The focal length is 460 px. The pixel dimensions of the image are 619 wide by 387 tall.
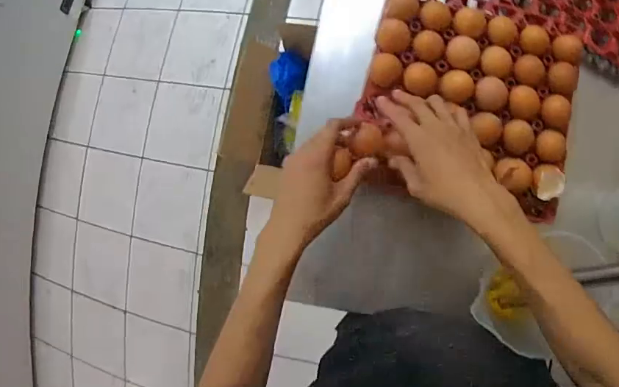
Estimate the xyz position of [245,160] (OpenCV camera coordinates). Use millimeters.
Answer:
(-191, -92, 1326)

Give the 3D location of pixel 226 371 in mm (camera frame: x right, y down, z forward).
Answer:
(-88, 173, 417)

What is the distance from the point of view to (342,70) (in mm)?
676

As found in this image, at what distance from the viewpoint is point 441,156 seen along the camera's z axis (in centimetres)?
40.7

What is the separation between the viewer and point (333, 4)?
68.6 centimetres

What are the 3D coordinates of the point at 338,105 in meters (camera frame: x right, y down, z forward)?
(0.043, -0.131, 0.674)

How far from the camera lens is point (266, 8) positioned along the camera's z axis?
5.030ft

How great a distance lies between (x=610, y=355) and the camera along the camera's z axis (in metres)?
0.31

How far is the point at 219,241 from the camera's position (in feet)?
4.69

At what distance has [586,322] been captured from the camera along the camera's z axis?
32.7cm

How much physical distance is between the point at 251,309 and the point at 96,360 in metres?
1.60

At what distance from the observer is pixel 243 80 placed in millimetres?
1366

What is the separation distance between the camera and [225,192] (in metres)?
1.40
